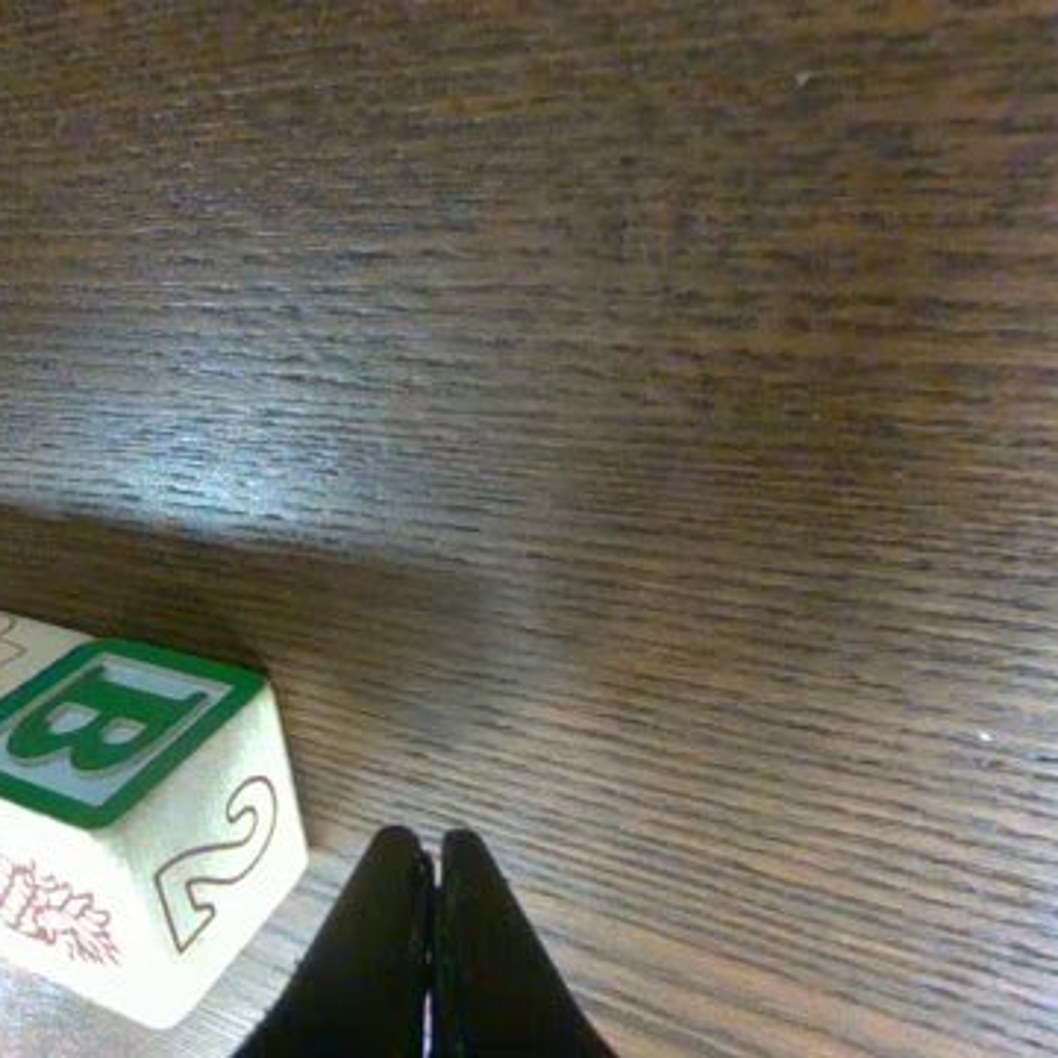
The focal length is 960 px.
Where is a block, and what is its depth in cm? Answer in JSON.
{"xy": [110, 783], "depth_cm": 10.3}
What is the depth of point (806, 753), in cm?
8.6
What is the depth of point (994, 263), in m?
0.06
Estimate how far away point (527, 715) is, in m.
0.10
